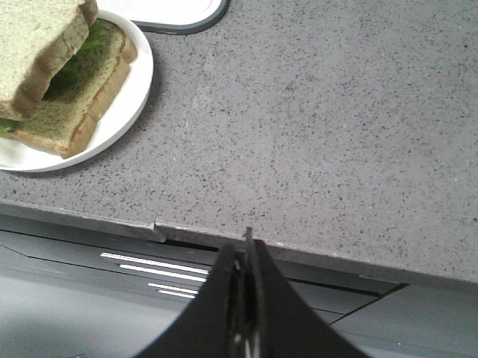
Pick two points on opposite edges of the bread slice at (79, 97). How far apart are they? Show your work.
Actual size ~ 12.7 cm
Opposite edges: (37, 149), (129, 38)
Size in the image = sqrt((129 - 37)**2 + (149 - 38)**2) = 144 px
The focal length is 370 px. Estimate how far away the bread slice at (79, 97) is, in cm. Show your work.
Depth = focal length * actual size / size in the image = 370 * 12.7 / 144 = 32.6 cm
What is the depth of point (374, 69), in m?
0.33
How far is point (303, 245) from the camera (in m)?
0.27
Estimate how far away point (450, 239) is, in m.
0.26
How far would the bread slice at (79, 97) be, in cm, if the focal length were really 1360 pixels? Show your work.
Depth = focal length * actual size / size in the image = 1360 * 12.7 / 144 = 119.9 cm
